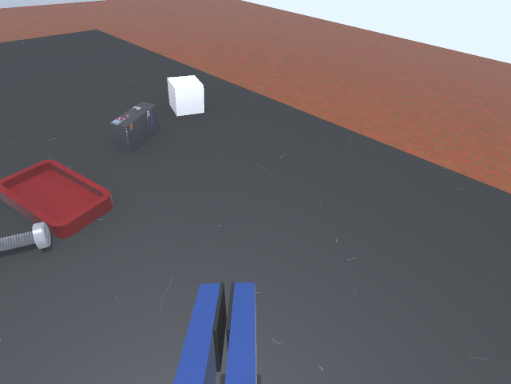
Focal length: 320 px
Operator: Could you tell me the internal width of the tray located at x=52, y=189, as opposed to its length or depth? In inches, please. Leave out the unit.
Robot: 1.7
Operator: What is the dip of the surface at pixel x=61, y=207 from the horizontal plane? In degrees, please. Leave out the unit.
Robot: 0
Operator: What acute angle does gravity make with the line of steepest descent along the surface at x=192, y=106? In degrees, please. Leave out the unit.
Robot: 0
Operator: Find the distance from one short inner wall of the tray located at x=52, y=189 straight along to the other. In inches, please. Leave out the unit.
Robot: 3.2
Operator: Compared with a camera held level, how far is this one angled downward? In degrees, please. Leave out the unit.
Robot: 39
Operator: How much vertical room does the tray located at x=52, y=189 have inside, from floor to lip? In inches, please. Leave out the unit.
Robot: 0.3
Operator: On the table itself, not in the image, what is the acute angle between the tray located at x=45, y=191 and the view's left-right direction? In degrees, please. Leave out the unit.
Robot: 31
